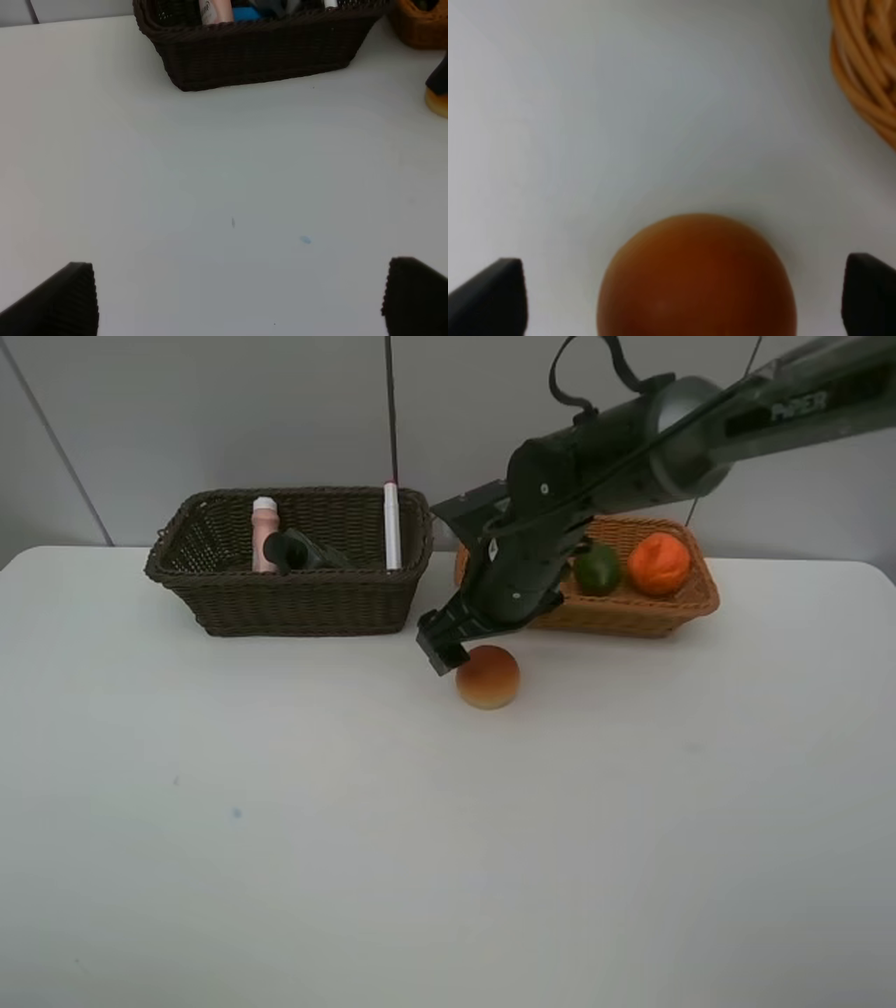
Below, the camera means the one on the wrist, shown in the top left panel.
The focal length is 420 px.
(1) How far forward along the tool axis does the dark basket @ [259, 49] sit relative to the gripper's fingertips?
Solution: 414 millimeters from the fingertips.
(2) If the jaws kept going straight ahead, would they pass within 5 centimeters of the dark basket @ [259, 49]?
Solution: yes
